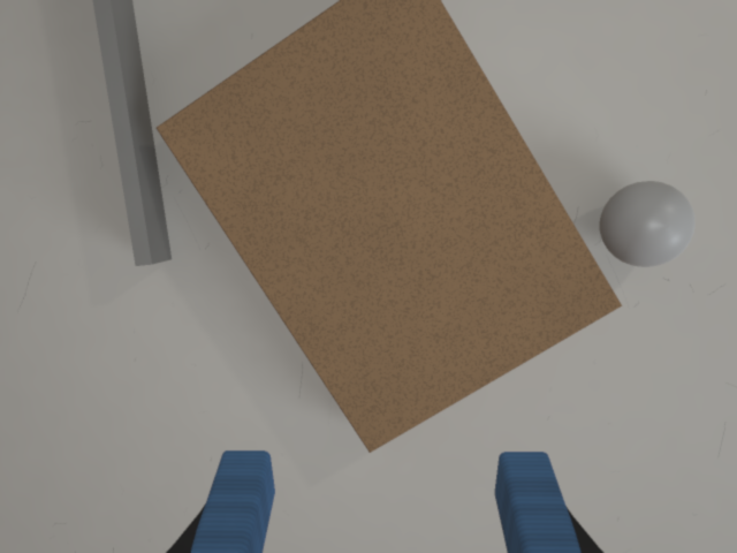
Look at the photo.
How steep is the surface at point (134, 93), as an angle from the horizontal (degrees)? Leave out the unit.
90
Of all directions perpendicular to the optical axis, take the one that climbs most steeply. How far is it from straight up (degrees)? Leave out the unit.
82
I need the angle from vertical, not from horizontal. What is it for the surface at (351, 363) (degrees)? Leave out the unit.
90
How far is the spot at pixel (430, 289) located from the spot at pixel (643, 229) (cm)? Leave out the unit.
9.6
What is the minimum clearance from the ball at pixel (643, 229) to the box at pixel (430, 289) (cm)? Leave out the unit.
1.0
